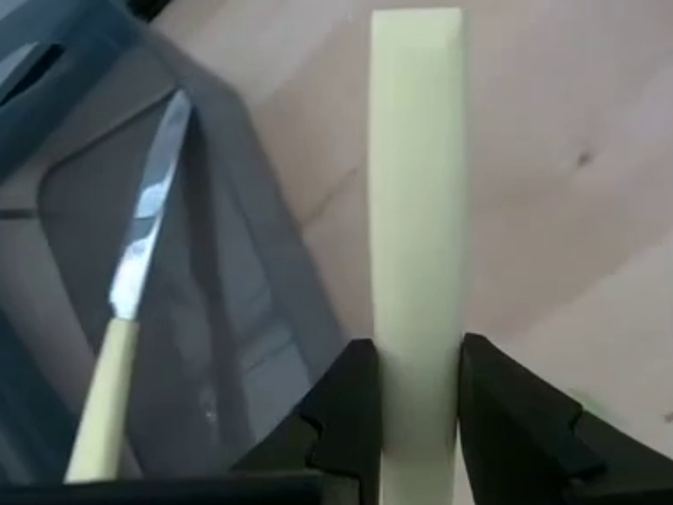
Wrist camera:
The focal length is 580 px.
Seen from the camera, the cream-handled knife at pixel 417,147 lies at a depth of 10.1 cm.
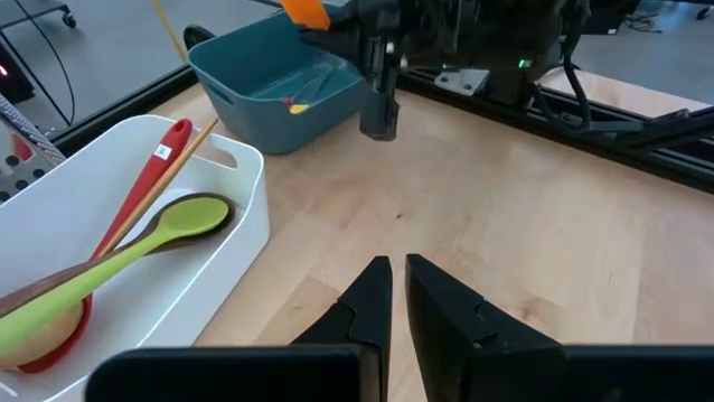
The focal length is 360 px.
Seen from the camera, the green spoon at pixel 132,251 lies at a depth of 24.8 cm.
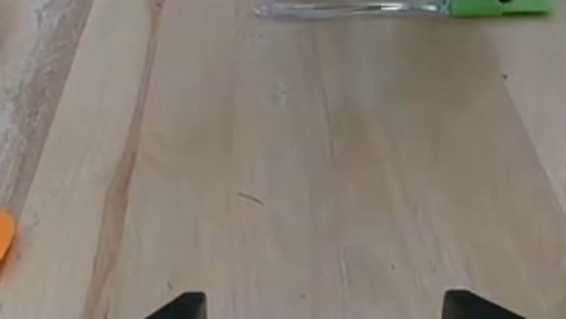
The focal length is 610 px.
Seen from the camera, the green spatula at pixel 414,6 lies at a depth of 38.3 cm.
